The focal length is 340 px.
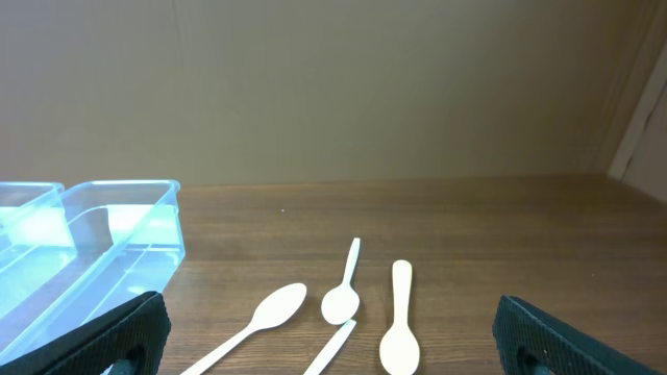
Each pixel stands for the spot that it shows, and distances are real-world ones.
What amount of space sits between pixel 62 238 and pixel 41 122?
12.07 inches

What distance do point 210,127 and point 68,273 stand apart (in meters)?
0.29

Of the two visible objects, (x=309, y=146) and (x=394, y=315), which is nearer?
(x=394, y=315)

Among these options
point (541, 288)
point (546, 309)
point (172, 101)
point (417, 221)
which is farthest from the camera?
point (172, 101)

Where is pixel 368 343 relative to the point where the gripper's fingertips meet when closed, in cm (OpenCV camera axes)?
(3.5, 10.8, 21.2)

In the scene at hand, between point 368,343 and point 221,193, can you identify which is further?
point 221,193

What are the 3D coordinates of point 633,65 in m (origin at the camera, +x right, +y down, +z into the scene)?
(0.499, -0.200, 0.553)

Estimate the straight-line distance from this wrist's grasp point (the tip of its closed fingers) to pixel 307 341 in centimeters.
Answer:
24.2

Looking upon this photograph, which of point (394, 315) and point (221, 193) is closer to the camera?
point (394, 315)

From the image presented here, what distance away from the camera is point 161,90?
21.72 inches

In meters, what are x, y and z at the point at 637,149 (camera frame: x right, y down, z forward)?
(0.531, -0.064, 0.580)

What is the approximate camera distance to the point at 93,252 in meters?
0.42

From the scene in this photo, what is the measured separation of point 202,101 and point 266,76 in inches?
4.56

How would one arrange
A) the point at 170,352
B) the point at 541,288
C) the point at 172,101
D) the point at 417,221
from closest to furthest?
the point at 170,352 < the point at 541,288 < the point at 417,221 < the point at 172,101

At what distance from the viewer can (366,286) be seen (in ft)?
1.23

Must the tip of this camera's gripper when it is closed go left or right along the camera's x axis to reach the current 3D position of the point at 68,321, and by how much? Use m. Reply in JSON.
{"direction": "left", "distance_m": 0.195}

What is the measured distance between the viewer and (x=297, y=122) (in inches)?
22.96

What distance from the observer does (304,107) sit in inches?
22.52

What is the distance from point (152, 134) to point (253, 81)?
20.5 centimetres

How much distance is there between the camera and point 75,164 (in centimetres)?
60.7

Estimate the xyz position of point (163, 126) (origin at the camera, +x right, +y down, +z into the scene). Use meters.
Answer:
(-0.288, -0.103, 0.579)

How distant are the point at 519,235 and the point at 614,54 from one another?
1.180 feet

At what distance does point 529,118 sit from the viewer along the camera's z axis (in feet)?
1.94

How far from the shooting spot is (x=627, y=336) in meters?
0.31

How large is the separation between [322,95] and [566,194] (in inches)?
17.54

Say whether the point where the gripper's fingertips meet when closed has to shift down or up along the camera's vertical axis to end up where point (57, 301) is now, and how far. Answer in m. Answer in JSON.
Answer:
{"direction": "down", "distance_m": 0.046}

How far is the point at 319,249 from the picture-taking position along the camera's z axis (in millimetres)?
440
